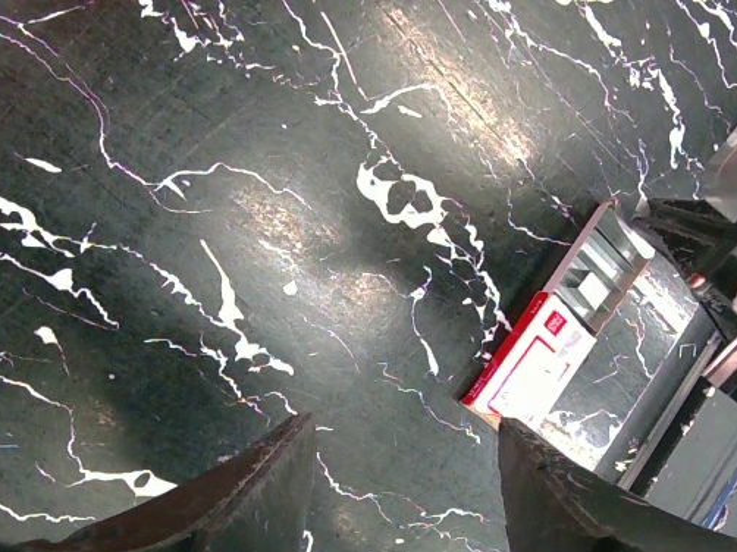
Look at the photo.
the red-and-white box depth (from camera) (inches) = 11.0
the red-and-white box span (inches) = 2.6
